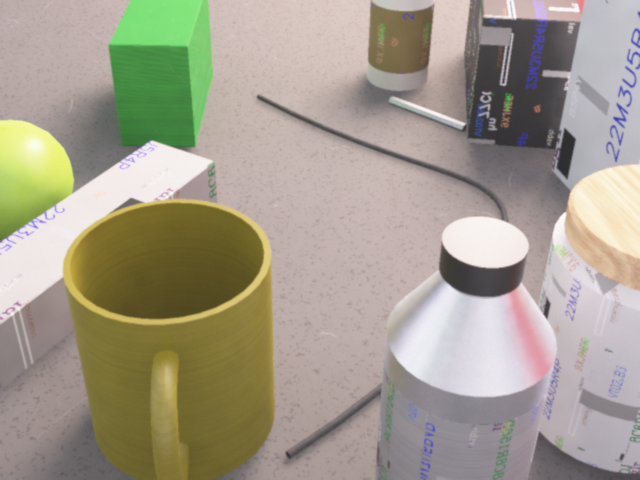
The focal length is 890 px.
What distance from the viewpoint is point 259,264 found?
405mm

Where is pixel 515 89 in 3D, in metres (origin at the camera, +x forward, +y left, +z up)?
(0.627, -0.138, 0.106)

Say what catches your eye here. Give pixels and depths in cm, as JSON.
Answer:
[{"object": "bottle", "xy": [466, 364], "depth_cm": 31.2}]

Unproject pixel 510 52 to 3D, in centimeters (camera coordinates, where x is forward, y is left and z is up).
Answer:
(61.1, -13.1, 12.9)

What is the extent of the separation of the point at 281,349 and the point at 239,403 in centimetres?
8.9

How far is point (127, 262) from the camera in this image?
16.69 inches

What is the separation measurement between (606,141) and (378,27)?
22.5 centimetres

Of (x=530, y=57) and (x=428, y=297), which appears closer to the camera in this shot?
(x=428, y=297)

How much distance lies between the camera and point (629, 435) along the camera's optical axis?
1.283 feet

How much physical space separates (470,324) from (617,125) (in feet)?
0.91

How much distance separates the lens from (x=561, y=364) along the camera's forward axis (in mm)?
395

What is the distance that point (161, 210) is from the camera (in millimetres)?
417

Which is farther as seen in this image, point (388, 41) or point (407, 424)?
point (388, 41)

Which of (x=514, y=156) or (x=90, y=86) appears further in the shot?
(x=90, y=86)

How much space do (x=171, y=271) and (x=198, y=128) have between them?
0.24 m

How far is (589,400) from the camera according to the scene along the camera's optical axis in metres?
0.39

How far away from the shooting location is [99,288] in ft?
1.36

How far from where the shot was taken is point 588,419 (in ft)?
1.30
